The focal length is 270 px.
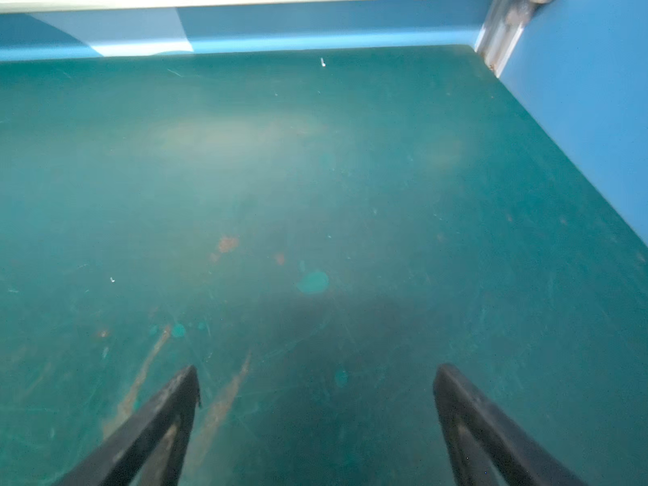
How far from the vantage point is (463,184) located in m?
0.225

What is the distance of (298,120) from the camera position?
0.862 ft

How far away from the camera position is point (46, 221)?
0.641 ft

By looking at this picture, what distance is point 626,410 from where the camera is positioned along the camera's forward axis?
0.150 m

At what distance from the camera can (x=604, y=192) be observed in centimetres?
23.0

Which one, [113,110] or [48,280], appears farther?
[113,110]

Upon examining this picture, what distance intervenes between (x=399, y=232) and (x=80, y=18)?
44.8 centimetres

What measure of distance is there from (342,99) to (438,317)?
22.1cm

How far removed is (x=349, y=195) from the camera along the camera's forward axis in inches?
8.51

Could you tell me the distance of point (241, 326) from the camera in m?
0.163

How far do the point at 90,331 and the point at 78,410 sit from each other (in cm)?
3.8

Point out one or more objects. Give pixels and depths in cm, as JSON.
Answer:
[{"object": "bench", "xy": [341, 168], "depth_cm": 23.0}]

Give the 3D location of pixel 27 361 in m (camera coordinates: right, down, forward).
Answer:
(-0.165, 0.061, 0.150)

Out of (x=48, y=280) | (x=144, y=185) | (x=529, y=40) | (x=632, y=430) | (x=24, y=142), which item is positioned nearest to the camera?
(x=632, y=430)

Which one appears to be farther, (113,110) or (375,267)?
(113,110)

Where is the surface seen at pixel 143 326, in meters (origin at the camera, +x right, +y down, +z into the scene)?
(-0.108, 0.046, 0.161)

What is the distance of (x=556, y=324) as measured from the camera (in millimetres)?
170

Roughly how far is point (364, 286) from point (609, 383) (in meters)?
0.133
